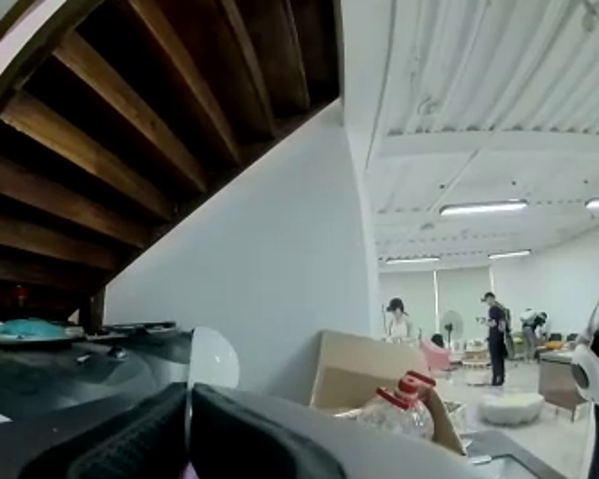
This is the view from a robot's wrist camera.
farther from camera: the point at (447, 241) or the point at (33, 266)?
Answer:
the point at (447, 241)
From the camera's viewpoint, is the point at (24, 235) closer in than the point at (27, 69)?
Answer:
nope
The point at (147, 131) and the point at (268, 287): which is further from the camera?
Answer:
the point at (268, 287)
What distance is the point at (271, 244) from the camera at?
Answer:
61.5 inches
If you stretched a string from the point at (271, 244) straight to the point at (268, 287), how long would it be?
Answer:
9.7 inches
